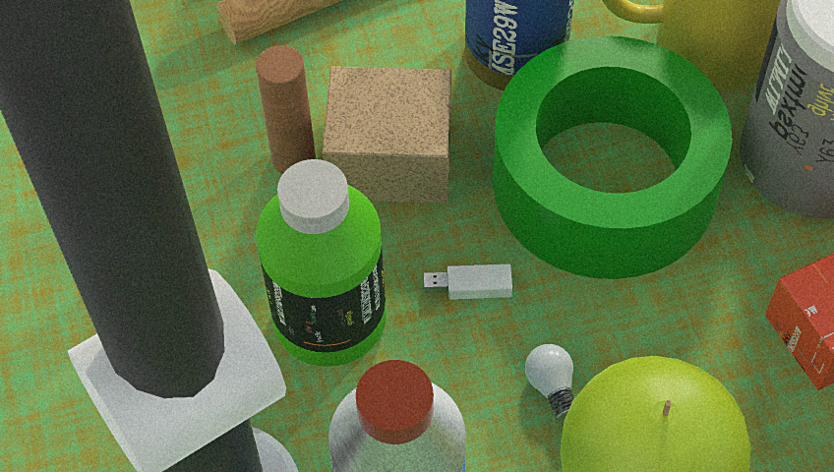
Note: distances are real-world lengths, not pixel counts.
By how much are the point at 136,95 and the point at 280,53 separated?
0.322 metres

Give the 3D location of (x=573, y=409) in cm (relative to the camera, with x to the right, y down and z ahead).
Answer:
(6.8, 7.5, 66.1)

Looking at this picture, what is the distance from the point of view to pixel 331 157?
74.9 cm

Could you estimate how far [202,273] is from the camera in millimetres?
498

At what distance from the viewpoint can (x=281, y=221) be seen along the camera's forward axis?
661 mm

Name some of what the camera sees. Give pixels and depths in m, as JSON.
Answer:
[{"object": "bottle", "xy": [323, 265], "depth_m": 0.662}]

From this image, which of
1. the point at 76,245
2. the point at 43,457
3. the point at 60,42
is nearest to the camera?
the point at 60,42

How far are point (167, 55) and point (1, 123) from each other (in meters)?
0.096

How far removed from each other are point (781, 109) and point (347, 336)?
230 mm

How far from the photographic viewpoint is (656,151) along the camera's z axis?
796 millimetres

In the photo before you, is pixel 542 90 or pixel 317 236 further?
pixel 542 90

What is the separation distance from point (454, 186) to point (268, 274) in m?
0.143

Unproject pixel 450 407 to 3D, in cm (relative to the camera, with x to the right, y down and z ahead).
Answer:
(1.4, 6.9, 61.7)

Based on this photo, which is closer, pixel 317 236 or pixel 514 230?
pixel 317 236

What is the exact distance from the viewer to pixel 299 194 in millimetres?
649

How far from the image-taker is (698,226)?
74.9 centimetres

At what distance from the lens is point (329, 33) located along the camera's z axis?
2.755ft

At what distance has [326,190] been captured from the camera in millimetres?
650
